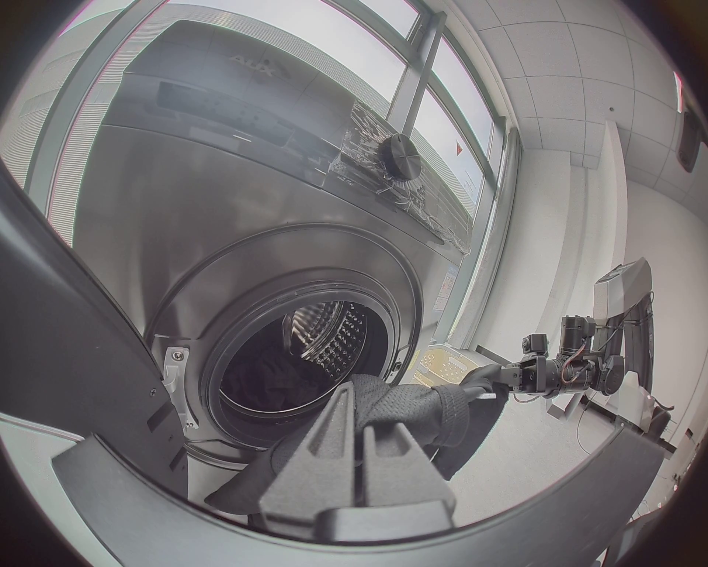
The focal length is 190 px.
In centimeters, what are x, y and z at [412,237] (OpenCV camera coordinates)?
(8.7, -6.8, 27.3)

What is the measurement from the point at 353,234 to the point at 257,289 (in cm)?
12.1

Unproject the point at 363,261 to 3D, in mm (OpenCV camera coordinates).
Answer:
(13, -28, 244)

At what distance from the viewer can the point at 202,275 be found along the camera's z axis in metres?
0.140

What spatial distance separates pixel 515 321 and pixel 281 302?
241.6 centimetres

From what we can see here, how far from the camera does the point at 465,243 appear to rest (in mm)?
383

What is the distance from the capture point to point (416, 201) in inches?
9.68

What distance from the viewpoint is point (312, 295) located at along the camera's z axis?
212 millimetres

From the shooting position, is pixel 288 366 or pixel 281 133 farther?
pixel 288 366

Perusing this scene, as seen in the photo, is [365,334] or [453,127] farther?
[453,127]

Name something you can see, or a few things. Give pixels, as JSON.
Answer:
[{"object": "black garment", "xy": [401, 409]}]

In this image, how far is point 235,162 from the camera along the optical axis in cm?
12.3

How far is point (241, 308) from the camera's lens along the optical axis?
0.173 m

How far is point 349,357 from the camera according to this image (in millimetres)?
433

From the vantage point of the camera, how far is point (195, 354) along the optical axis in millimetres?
155

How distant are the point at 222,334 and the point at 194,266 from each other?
0.245 feet

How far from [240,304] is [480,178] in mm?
2426

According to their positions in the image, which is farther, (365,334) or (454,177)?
(454,177)
